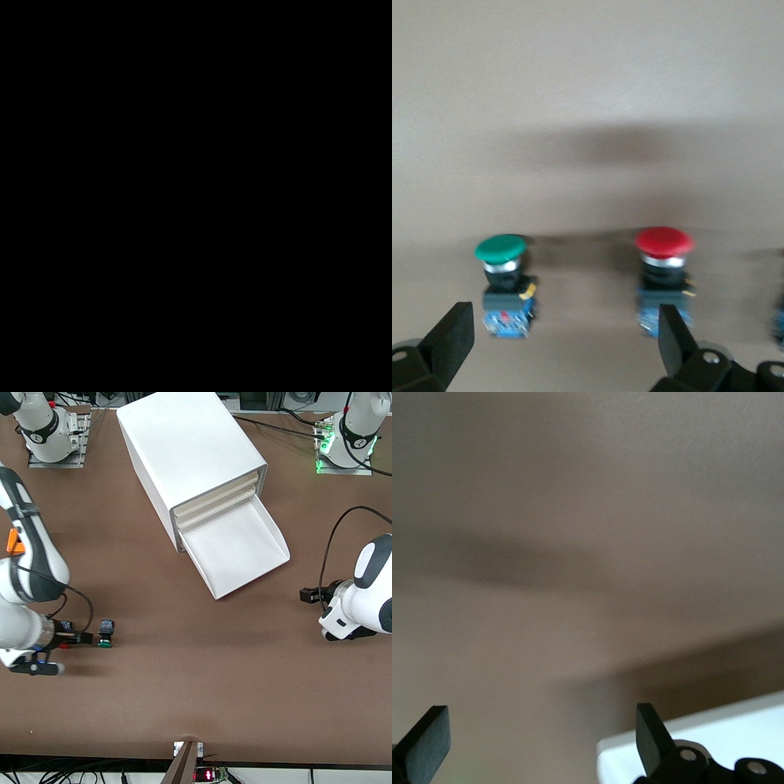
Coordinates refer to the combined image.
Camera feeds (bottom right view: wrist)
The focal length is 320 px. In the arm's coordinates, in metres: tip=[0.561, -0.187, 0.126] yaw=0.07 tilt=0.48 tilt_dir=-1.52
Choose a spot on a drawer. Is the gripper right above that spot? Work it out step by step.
Drawer: pixel (726, 739)
Going straight down, the gripper lands at: (552, 583)
Offset right in the image ~ 0.146 m
Offset up in the image ~ -0.115 m
Image right, in the arm's axes = (cos(yaw), sin(yaw)) = (cos(0.07), sin(0.07)) = (0.998, 0.070)
Image up, in the arm's axes = (-sin(yaw), cos(yaw)) = (-0.070, 0.998)
Move = offset right * image right + offset up * image up = 0.146 * (0.998, 0.070) + (-0.115) * (-0.070, 0.998) = (0.154, -0.105) m
New position = tip + move = (0.561, -0.187) + (0.154, -0.105) = (0.715, -0.292) m
Length of the move = sqrt(0.154**2 + (-0.105)**2) = 0.186 m
Lined up (within 0.02 m)? 0.186 >= 0.02, so no
